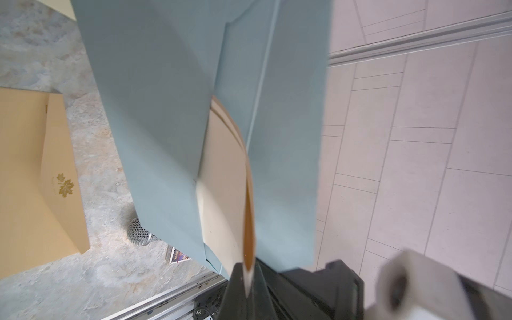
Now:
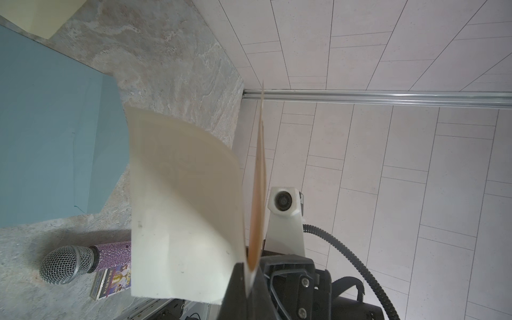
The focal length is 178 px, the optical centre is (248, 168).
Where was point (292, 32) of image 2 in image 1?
out of view
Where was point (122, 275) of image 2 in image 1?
hidden
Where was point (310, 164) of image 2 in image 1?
[396, 139]
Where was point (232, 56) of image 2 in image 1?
hidden
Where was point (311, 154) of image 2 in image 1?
[397, 126]
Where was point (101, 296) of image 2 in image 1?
[173, 261]
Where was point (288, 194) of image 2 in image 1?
moved
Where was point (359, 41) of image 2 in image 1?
out of view
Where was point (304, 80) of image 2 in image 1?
[386, 25]
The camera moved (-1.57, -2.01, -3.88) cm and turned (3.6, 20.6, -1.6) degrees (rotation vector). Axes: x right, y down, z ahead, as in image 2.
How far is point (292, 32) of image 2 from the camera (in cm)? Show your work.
In image 1: out of view, so can't triangulate
Depth ≈ 45.0 cm
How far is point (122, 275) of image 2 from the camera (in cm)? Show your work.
In image 1: hidden, so can't triangulate
Depth ≈ 35.9 cm
